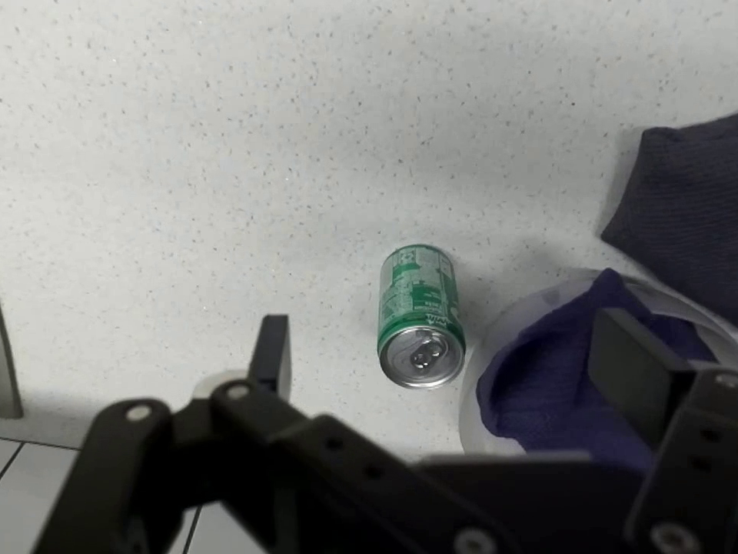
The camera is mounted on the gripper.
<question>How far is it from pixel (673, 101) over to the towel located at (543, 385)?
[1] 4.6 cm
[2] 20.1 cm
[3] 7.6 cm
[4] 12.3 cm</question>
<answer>[2]</answer>
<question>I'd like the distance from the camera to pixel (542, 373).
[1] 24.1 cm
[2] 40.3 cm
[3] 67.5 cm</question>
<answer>[2]</answer>
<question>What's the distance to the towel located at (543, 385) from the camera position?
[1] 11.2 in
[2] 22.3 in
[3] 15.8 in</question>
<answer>[3]</answer>
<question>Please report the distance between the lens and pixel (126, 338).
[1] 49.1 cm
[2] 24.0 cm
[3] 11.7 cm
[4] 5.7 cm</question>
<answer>[1]</answer>
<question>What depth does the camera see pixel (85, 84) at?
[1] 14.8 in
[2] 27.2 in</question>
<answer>[1]</answer>
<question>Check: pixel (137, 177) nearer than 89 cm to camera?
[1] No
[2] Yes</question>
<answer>[2]</answer>
